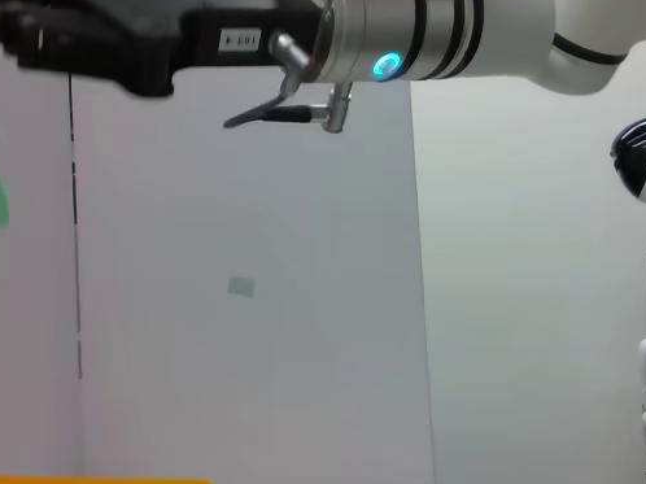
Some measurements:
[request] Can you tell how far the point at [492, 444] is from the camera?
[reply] 2.638 metres.
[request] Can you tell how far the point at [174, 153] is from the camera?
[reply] 0.915 metres.
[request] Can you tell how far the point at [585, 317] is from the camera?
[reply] 2.599 metres.
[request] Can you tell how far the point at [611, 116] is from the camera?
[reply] 2.628 metres.
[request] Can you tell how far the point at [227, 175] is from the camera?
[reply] 0.900 metres.
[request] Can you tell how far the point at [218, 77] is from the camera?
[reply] 0.911 metres.
